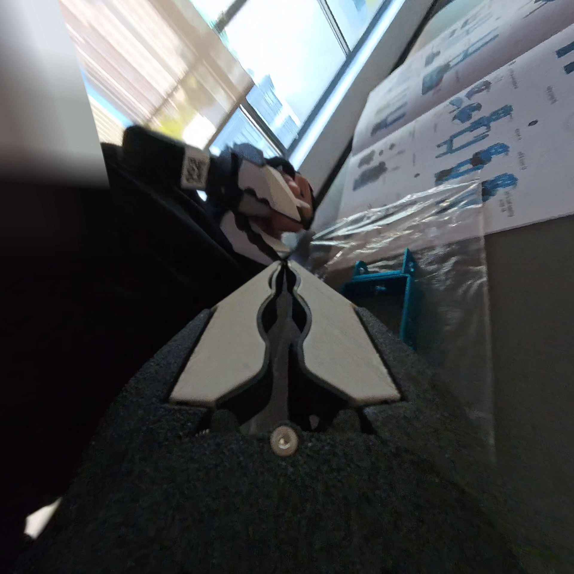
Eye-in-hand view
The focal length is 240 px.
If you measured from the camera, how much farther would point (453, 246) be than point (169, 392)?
11.9 centimetres.
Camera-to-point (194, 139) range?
160.2 centimetres.
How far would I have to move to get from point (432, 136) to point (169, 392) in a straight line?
33.5 centimetres.
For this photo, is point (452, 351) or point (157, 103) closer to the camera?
Point (452, 351).
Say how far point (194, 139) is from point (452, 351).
191.6 centimetres.
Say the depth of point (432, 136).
26.2 centimetres.
